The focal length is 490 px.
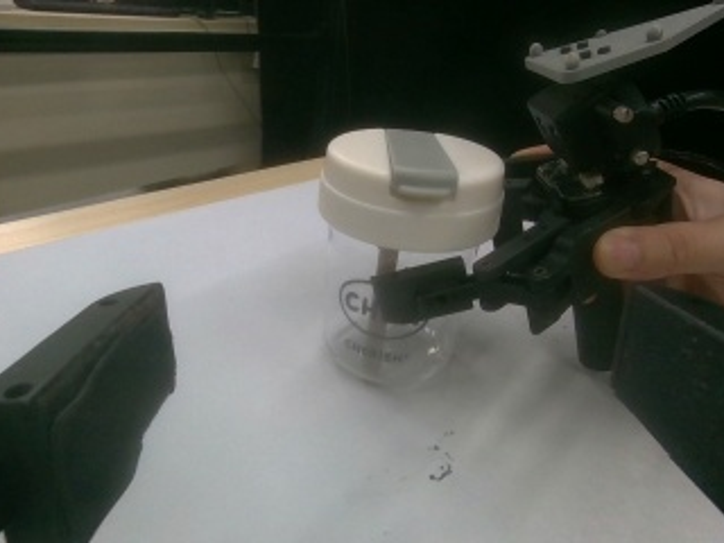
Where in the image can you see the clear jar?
[385, 329]

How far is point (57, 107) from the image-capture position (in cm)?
128.3

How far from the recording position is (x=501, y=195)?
0.691 feet

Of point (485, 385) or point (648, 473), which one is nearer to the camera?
point (648, 473)

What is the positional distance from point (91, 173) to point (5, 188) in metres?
0.226

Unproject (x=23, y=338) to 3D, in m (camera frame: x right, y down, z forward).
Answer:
(-0.182, 0.036, 0.256)

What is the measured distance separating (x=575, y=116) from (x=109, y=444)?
18.9cm

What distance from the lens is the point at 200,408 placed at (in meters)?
0.227

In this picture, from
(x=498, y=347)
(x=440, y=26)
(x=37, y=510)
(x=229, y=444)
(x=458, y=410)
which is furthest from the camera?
(x=440, y=26)

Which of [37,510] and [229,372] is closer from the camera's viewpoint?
[37,510]

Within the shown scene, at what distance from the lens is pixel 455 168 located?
0.642 ft

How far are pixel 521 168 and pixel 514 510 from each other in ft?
0.534

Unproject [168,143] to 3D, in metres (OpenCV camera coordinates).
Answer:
(-0.626, -0.413, 1.563)

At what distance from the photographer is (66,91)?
1283 mm

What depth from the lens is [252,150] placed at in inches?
71.81

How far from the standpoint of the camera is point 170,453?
203mm

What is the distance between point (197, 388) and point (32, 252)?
190 millimetres

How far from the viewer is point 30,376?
6.0cm
